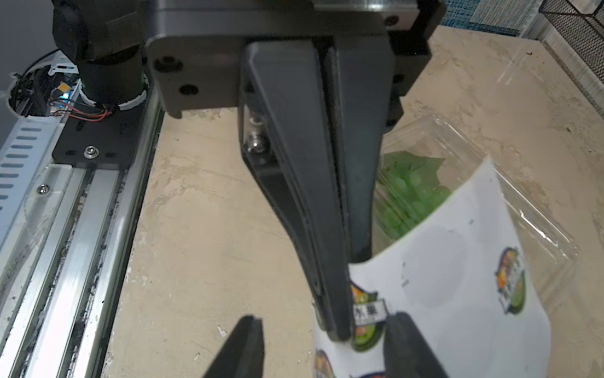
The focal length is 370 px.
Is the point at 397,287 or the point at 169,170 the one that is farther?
the point at 169,170

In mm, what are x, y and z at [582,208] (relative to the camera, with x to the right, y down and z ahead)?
(376, 24, 476)

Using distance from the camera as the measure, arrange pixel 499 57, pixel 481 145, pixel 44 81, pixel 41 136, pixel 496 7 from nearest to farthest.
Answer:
1. pixel 41 136
2. pixel 44 81
3. pixel 481 145
4. pixel 499 57
5. pixel 496 7

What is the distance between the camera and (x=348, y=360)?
10.8 centimetres

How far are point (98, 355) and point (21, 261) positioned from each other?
10.1 cm

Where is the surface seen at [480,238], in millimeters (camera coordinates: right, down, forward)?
(58, 14, 120)

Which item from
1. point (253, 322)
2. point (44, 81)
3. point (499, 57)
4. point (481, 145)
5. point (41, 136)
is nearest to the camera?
point (253, 322)

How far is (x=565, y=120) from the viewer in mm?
585

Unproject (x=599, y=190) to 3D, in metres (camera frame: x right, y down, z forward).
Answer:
(0.425, 0.002, 0.503)

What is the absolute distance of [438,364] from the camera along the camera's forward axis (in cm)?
8.0

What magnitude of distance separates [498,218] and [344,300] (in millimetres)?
63

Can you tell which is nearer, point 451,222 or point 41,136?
point 451,222

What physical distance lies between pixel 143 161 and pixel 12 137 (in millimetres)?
127

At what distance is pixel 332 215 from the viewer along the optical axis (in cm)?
10.4

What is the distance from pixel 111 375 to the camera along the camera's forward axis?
0.302 meters

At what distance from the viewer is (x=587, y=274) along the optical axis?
42.0 centimetres

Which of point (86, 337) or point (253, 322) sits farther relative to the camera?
point (86, 337)

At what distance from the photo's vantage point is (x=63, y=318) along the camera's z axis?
318mm

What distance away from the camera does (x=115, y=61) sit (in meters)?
0.377

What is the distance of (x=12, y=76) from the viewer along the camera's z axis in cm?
43.1

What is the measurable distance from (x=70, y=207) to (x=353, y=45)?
1.146 ft

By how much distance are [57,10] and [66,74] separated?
0.132 m

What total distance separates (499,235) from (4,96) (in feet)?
1.641
